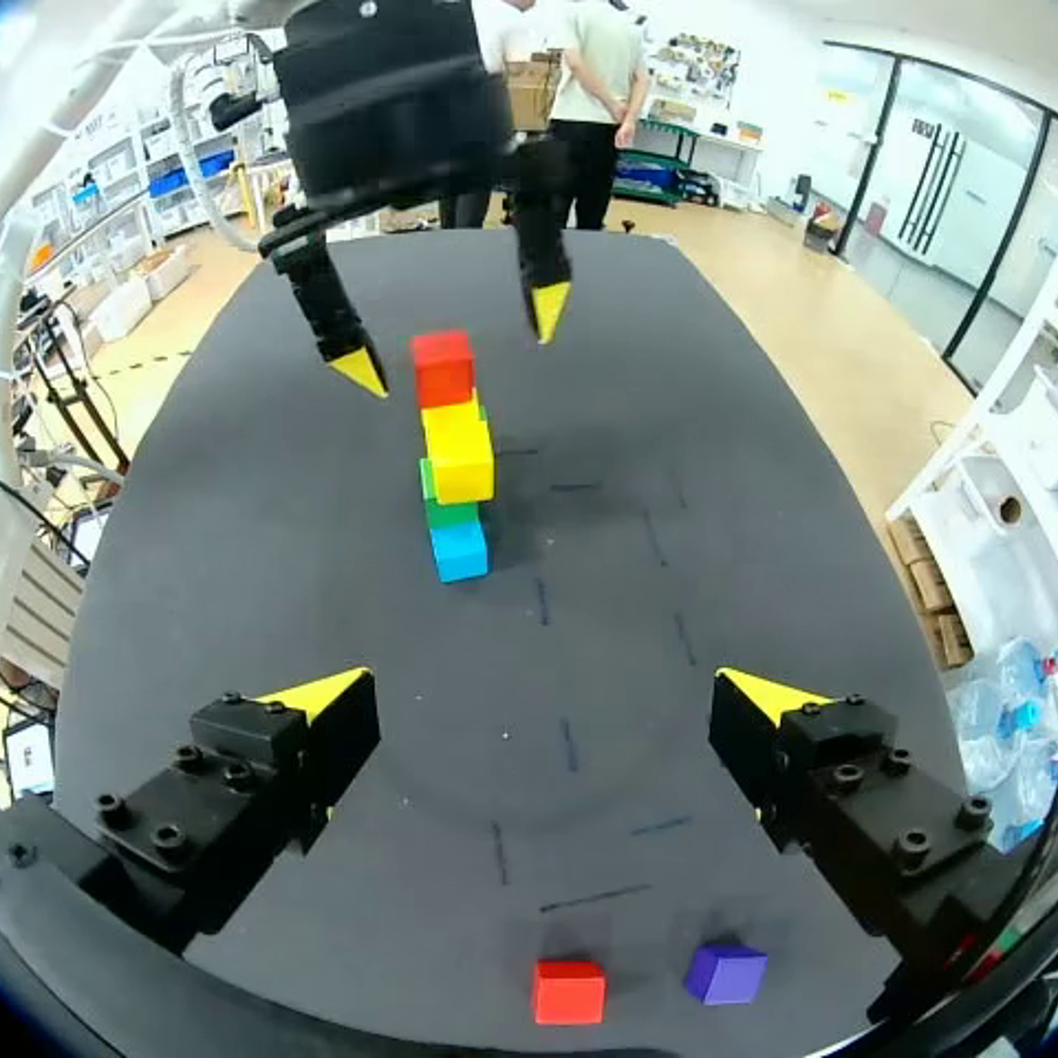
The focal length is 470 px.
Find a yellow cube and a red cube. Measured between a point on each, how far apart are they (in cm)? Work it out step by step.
Yellow cube: at (461, 446), depth ≈ 23.0 cm
Red cube: at (441, 353), depth ≈ 22.9 cm
Gap across the image ≈ 5.2 cm
Depth gap = 23.0 − 22.9 = 0.1 cm
Straight-line distance = √(gap across the image² + depth gap²) = √(5.2² + 0.1²) = 5.2 cm
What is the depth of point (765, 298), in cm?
211.9
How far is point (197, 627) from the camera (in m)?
0.236
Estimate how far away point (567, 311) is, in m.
0.484
